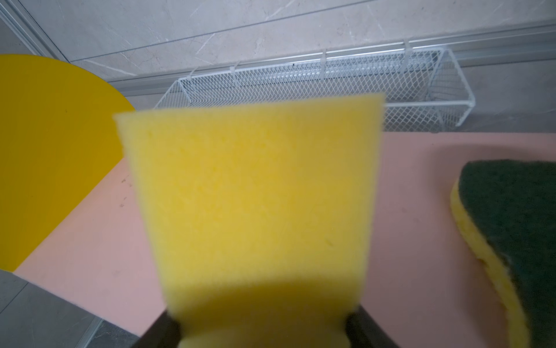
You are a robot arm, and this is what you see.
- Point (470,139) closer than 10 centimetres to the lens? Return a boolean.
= false
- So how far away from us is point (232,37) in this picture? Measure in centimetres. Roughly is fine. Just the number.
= 30
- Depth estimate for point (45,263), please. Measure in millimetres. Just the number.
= 171
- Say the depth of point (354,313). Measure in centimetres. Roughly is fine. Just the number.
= 7
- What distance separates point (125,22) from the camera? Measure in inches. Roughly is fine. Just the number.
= 13
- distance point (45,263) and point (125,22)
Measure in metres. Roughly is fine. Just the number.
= 0.37
